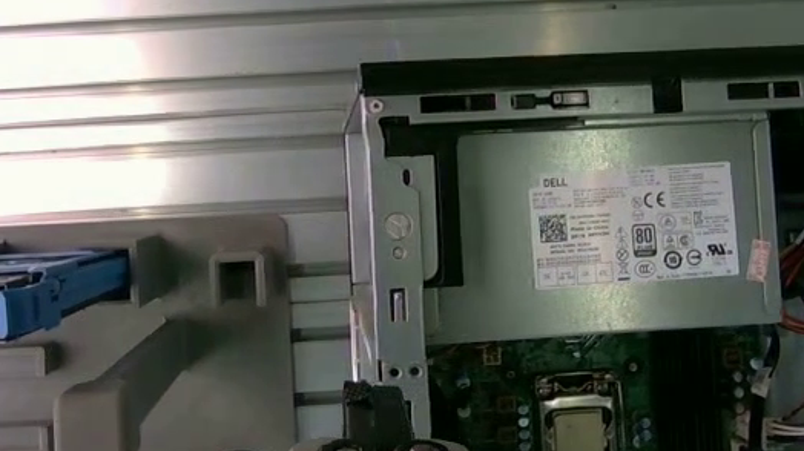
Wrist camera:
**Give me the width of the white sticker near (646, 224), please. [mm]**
41 mm

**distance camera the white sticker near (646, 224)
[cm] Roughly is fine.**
22 cm

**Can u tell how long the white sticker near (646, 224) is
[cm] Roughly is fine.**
8 cm

